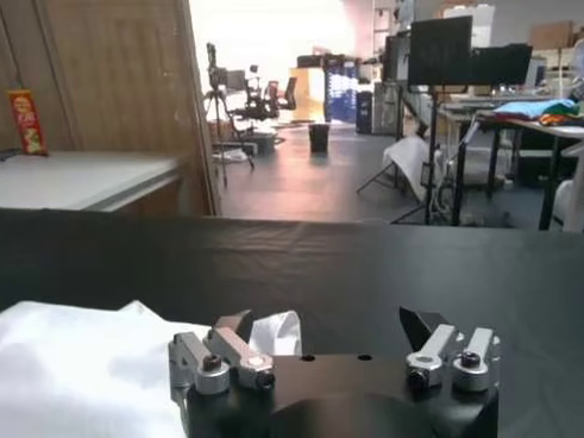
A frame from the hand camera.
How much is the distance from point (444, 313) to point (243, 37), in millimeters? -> 6168 millimeters
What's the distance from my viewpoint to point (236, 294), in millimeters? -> 439 millimeters
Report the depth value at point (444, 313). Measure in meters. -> 0.380 meters
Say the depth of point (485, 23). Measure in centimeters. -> 596.2 centimeters
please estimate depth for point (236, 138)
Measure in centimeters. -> 546.9 centimeters
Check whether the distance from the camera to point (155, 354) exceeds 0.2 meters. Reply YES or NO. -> YES
